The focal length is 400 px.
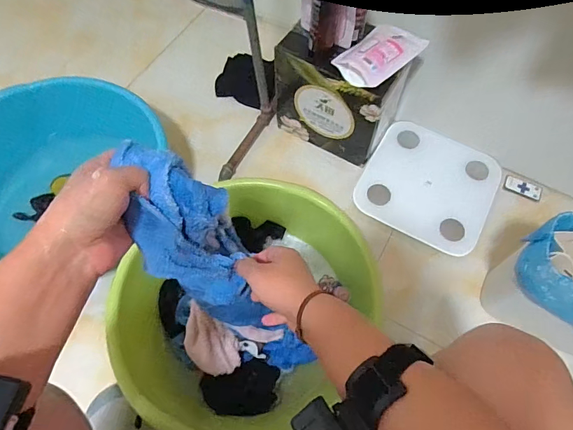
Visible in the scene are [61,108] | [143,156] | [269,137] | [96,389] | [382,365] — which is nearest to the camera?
[382,365]

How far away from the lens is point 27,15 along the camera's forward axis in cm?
120.9

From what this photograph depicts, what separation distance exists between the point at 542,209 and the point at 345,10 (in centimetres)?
64.4

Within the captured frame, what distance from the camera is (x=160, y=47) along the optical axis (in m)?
1.13

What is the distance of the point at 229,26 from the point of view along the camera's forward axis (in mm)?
1091

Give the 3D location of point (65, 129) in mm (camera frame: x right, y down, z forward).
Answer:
(-446, -174, 834)

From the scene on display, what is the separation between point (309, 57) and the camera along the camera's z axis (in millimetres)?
797

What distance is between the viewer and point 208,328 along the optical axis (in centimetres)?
66.5

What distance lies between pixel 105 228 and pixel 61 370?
54.0cm

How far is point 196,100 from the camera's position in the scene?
104.8 centimetres

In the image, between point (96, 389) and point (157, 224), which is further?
point (96, 389)

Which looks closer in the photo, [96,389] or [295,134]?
[96,389]

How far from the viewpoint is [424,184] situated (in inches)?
36.48

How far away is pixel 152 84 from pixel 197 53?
0.479ft

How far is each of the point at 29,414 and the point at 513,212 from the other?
953 mm

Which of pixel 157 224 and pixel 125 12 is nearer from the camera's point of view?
pixel 157 224

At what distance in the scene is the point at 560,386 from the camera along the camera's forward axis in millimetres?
297

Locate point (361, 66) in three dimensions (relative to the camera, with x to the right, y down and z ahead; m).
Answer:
(0.142, -0.280, 0.745)

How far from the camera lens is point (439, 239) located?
0.86 meters

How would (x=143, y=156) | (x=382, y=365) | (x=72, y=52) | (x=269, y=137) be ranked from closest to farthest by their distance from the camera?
(x=382, y=365)
(x=143, y=156)
(x=269, y=137)
(x=72, y=52)

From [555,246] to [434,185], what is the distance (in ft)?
1.15

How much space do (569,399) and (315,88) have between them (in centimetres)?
69.4

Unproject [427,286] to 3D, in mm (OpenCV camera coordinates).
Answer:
(306, 155, 845)
